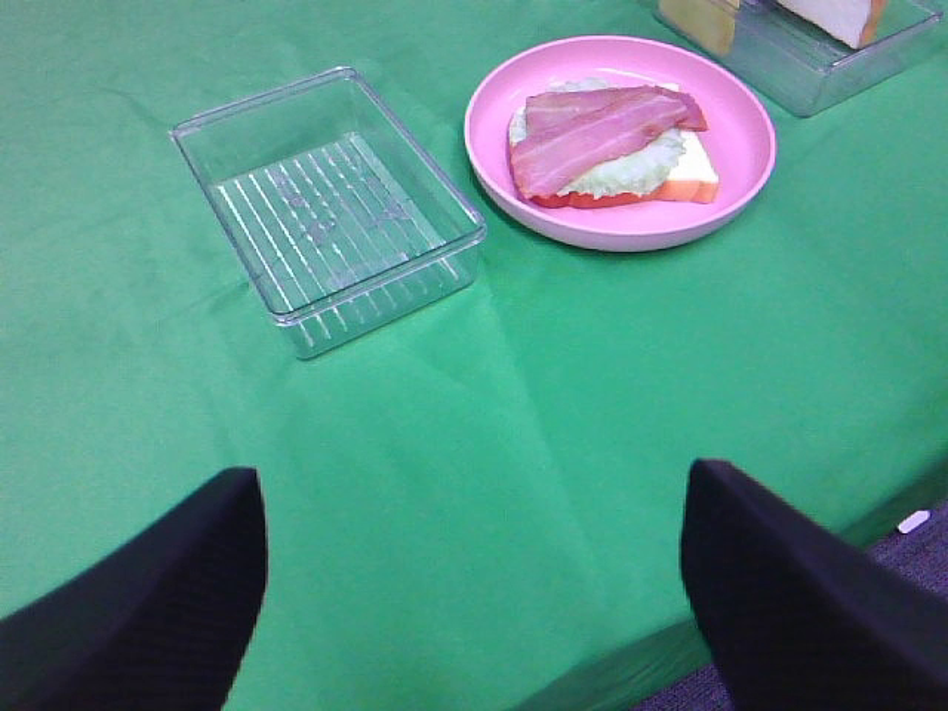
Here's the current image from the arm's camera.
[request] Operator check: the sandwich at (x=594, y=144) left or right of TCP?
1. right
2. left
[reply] 1. right
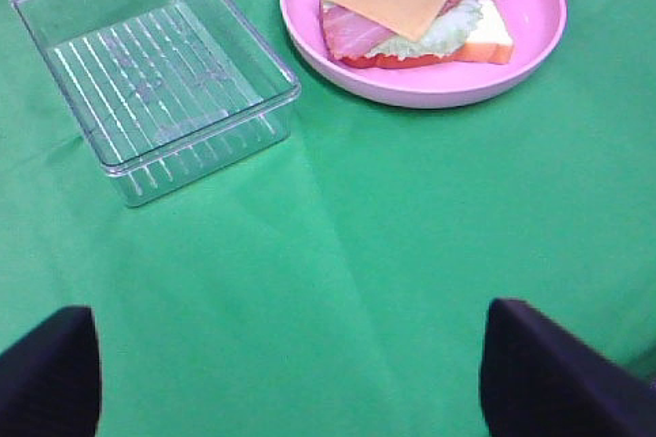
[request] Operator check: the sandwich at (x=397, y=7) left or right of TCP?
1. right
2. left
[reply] 1. right
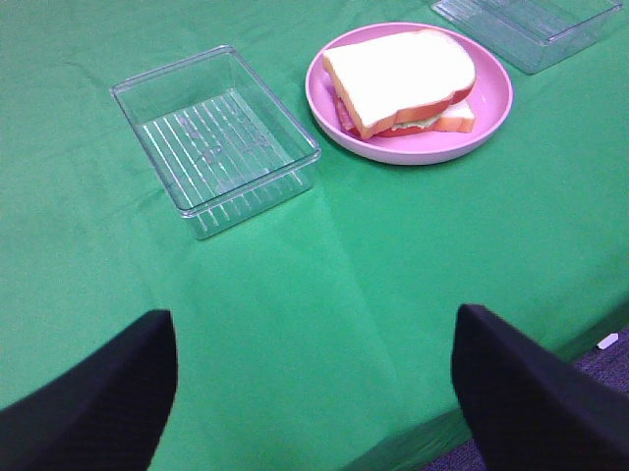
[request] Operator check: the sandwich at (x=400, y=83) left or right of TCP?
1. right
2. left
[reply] 1. right
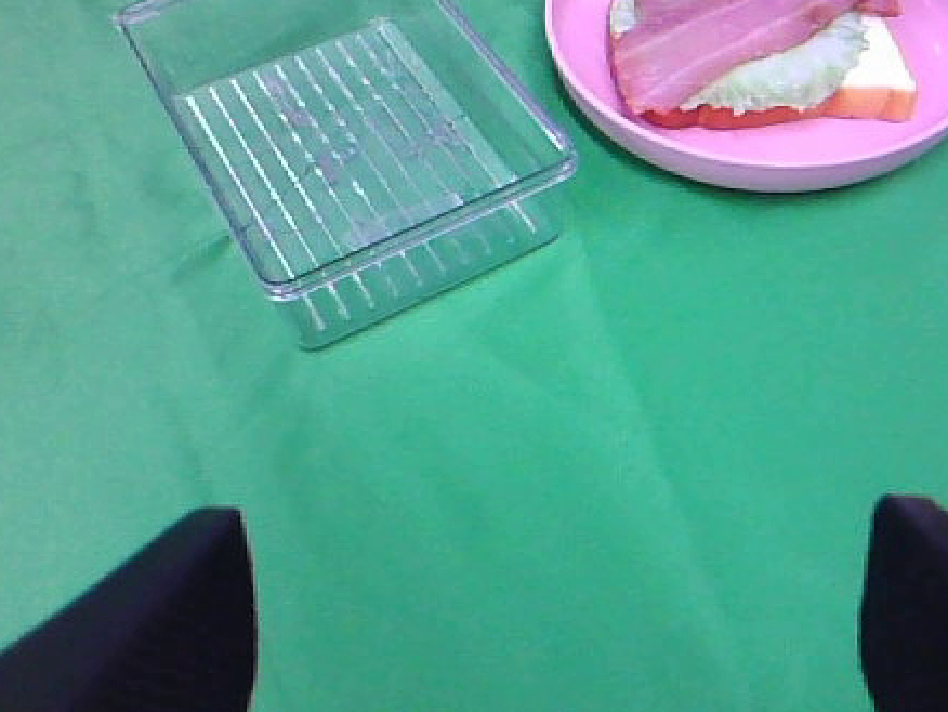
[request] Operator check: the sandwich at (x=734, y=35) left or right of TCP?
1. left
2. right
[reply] 2. right
